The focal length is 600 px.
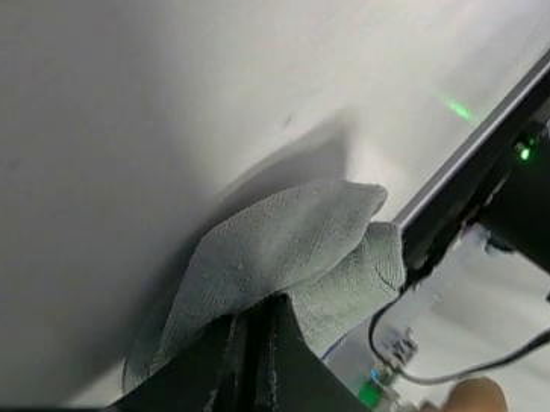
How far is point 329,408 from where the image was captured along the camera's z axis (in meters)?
0.077

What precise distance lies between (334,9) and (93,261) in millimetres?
60

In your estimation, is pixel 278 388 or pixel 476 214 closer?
pixel 278 388

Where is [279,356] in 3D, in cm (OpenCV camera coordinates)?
(0.1, 2.5, 9.8)

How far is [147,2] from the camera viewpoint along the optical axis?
0.072 metres

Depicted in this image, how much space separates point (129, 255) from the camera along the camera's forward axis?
10.5 cm

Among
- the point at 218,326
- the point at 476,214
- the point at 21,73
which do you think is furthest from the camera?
the point at 476,214

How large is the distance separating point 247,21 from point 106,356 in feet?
0.243

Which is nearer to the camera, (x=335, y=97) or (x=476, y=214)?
(x=335, y=97)

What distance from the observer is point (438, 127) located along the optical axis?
22.2 cm

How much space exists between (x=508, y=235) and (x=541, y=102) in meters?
0.074

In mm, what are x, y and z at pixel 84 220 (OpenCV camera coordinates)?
(-28, 2, 89)

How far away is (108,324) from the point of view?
114 mm

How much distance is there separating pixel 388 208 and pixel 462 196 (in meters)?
0.077

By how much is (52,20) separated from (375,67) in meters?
0.089

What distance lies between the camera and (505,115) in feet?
1.023

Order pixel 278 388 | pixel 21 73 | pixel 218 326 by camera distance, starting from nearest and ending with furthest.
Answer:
pixel 21 73
pixel 278 388
pixel 218 326

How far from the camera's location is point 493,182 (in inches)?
12.44

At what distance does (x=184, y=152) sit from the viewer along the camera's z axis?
98 millimetres

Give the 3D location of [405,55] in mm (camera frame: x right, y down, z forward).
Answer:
(32, -37, 148)

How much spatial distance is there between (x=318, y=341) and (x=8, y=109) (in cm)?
10.9

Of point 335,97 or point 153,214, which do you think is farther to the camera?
point 335,97

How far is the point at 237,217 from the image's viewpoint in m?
0.121
